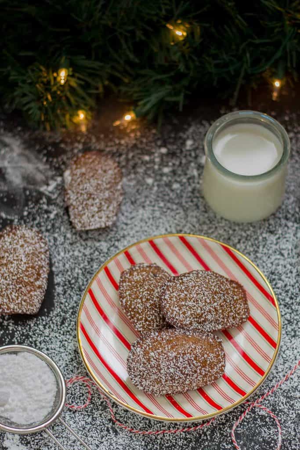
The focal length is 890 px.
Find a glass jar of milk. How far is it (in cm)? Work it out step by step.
Location: (245, 165)
Endpoints: (241, 221), (250, 110)
Span in the image = √((250 − 241)² + (221 − 110)²) = 111 px
Real span ≈ 9.1 cm
Depth = focal length × real span / span in the image = 890 × 9.1 / 111 = 73.0 cm
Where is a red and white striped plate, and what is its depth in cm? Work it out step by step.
Location: (120, 332)
Endpoints: (77, 324), (280, 333)
Span in the image = √((280 − 77)² + (333 − 324)²) = 203 px
Real span ≈ 16.4 cm
Depth = focal length × real span / span in the image = 890 × 16.4 / 203 = 71.9 cm
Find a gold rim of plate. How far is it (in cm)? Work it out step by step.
Location: (173, 418)
Endpoints: (77, 313), (276, 358)
Span in the image = √((276 − 77)² + (358 − 313)²) = 204 px
Real span ≈ 15.6 cm
Depth = focal length × real span / span in the image = 890 × 15.6 / 204 = 68.1 cm
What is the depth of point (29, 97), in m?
0.765
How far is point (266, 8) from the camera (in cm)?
73.0
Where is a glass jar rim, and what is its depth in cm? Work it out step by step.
Location: (242, 117)
Endpoints: (205, 138), (288, 142)
Span in the image = √((288 − 205)² + (142 − 138)²) = 83 px
Real span ≈ 6.8 cm
Depth = focal length × real span / span in the image = 890 × 6.8 / 83 = 72.9 cm
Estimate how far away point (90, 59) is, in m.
0.775
